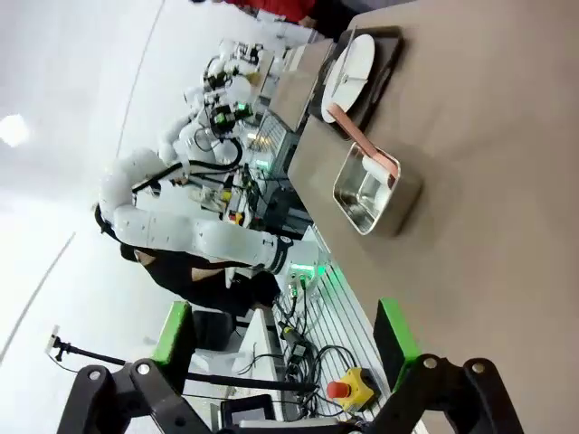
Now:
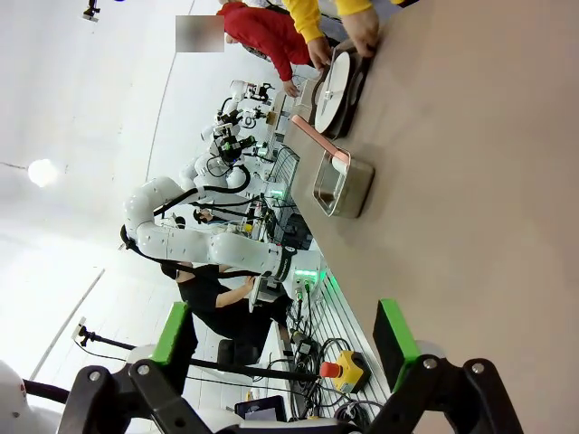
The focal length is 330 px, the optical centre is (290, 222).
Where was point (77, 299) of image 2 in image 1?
[46, 266]
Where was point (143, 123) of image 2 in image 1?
[121, 79]
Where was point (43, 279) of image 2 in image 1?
[12, 245]
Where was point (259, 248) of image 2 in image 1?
[252, 238]
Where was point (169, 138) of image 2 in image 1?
[147, 96]
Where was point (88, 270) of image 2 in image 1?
[58, 234]
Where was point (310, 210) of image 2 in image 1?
[318, 203]
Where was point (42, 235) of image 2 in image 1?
[11, 197]
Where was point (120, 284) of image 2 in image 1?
[91, 249]
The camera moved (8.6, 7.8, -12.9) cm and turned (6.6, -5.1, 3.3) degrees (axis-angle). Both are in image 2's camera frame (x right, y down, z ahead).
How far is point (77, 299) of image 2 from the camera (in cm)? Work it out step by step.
In image 1: (46, 266)
Lens distortion: too large to triangulate
Estimated depth ≈ 304.5 cm
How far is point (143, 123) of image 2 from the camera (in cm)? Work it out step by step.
In image 1: (121, 79)
Lens distortion: too large to triangulate
Estimated depth ≈ 403.4 cm
